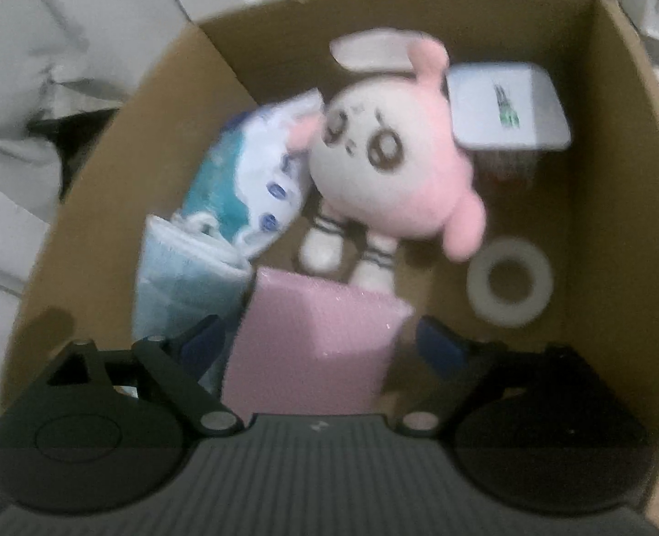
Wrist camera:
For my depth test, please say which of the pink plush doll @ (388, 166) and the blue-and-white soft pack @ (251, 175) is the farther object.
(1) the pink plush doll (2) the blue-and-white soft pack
2
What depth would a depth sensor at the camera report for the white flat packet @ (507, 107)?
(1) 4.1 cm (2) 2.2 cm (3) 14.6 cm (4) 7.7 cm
3
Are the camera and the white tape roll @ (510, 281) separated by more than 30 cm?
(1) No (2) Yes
1
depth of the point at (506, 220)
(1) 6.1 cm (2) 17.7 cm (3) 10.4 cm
2
